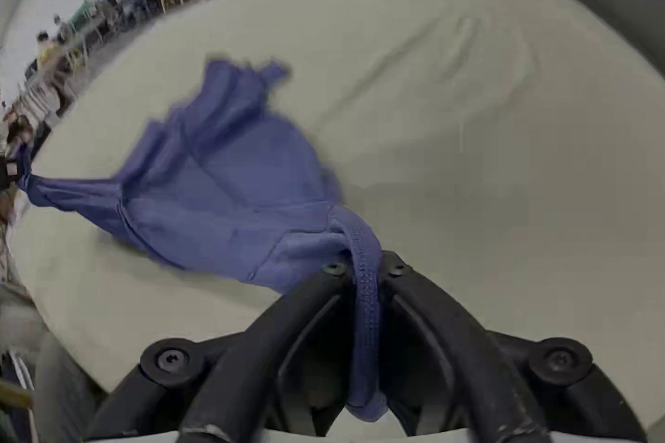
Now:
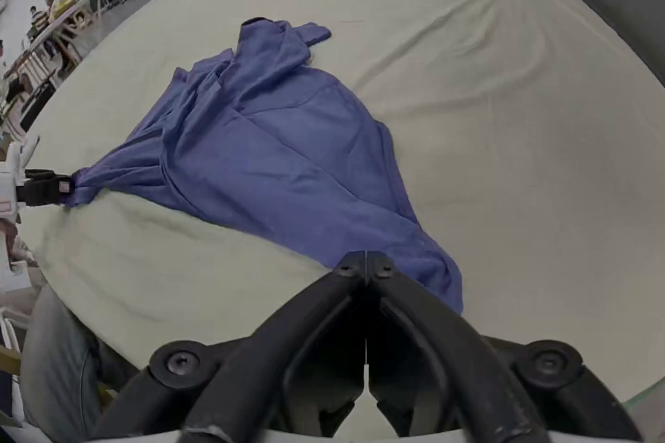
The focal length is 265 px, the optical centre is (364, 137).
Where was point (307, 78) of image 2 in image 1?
[264, 122]
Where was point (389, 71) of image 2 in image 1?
[356, 106]
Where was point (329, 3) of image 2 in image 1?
[300, 33]
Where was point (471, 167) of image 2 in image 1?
[443, 212]
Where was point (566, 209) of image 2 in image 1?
[554, 249]
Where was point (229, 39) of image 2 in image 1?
[202, 80]
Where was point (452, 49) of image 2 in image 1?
[425, 72]
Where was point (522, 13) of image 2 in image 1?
[503, 20]
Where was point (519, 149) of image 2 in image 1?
[499, 184]
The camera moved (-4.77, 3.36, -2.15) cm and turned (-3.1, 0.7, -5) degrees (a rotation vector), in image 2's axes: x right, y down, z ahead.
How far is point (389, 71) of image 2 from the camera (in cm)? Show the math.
Match in image 1: (356, 106)
Lens distortion: small
Without the rotation = (356, 106) rotated by (3.1, -0.7, 5) degrees = (356, 91)
Disparity in x = 356 - 389 = -33 px
Pixels from centre = 356 - 364 = -8 px
Depth = (focal length * move right - pixels from centre * move ahead) / disparity = (265 * (-4.77) - (-8) * (-2.15)) / (-33) = (-1264.05 - 17.2) / (-33) = -1281.25 / (-33) = 38.8 cm
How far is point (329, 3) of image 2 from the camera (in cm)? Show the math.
Match in image 1: (300, 33)
Lens distortion: too large to triangulate
Estimated depth: about 56.9 cm
